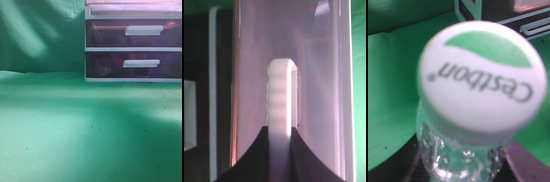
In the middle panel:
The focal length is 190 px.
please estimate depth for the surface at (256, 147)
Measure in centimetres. Looks like 9.0cm.
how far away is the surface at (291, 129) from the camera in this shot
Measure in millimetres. Depth: 108mm.
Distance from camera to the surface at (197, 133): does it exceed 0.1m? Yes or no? yes
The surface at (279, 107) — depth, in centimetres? About 9.4cm.
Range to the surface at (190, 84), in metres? It's 0.317m away.
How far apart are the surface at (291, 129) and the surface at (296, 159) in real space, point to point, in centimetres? Around 2.8cm, point to point.
